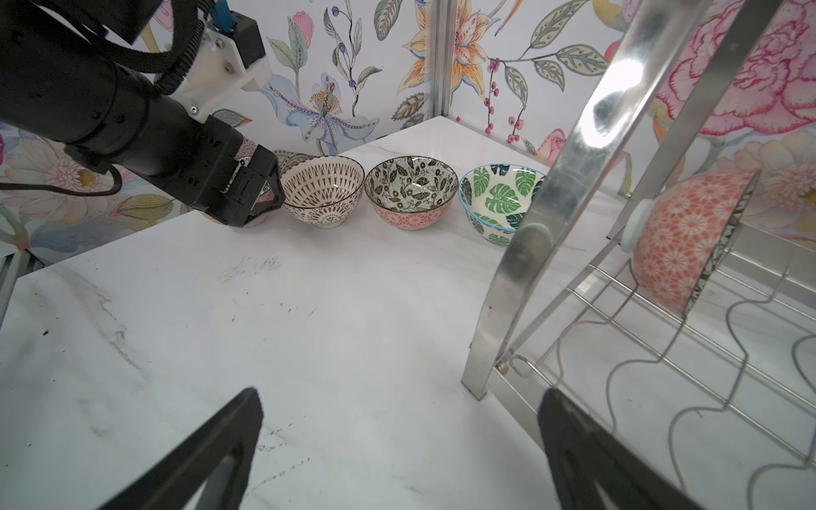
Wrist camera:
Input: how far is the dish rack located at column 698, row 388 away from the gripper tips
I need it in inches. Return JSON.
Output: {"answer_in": 11.4}
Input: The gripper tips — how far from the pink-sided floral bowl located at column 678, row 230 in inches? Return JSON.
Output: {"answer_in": 9.4}
